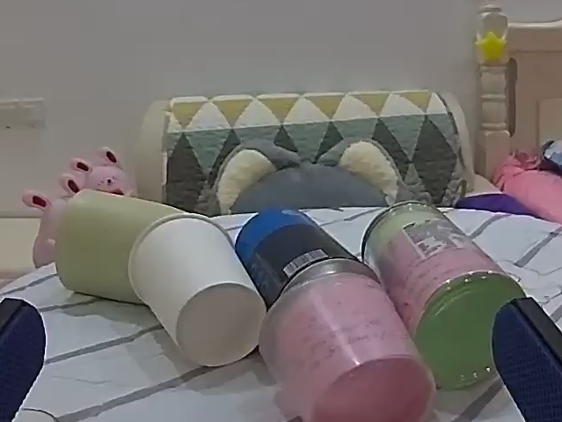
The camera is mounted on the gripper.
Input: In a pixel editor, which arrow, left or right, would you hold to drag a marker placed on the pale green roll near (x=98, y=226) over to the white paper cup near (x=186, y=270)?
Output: Right.
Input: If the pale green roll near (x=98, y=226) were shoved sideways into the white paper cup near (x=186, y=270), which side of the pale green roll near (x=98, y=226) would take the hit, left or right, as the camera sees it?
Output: Right.
